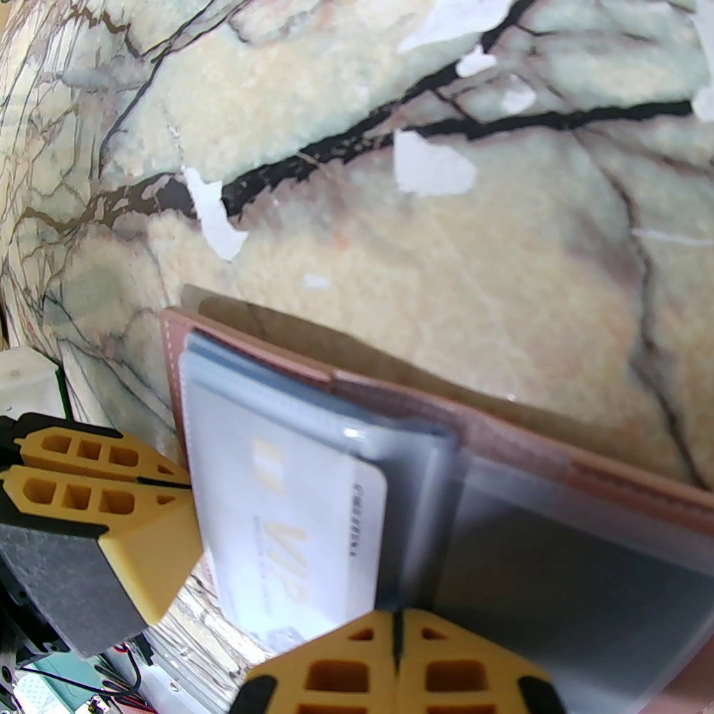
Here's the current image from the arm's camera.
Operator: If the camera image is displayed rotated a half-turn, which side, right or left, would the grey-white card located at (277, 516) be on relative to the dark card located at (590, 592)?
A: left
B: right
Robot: B
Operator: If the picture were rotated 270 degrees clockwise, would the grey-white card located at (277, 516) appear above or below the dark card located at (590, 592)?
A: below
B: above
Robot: A
